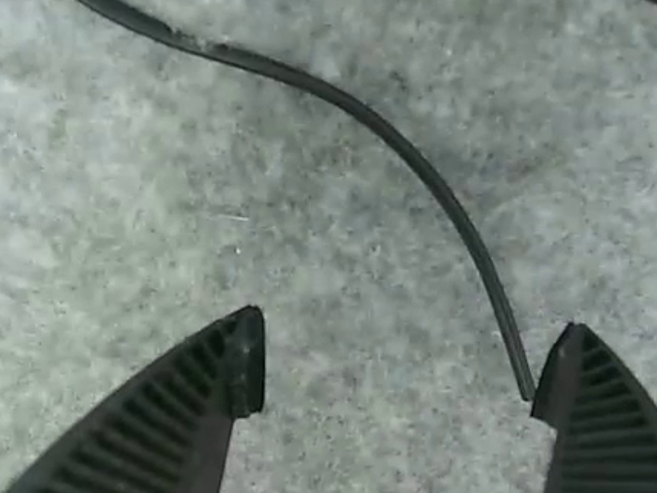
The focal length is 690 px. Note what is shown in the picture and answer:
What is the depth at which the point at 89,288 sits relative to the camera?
0.145 m

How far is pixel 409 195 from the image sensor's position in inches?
5.55

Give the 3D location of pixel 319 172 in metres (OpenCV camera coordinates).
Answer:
(-0.002, -0.015, 0.140)

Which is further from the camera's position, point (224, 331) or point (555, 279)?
point (555, 279)

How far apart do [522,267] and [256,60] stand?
0.069 meters

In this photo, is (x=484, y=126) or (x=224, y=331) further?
(x=484, y=126)

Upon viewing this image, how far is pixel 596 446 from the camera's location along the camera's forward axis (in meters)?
0.096

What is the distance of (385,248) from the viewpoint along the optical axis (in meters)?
0.143

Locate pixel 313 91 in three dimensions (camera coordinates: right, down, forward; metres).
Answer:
(-0.003, -0.031, 0.135)

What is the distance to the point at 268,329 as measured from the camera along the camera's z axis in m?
0.147

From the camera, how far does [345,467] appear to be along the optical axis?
0.503ft

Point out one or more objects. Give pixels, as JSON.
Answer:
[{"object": "curved black cord", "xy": [434, 181]}]

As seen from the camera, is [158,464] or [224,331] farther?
[224,331]

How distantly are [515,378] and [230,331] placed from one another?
66 millimetres

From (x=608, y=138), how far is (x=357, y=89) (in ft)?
0.168

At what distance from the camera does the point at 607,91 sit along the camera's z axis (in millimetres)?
136

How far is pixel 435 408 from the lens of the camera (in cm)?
15.1

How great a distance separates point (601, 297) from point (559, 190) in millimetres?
24
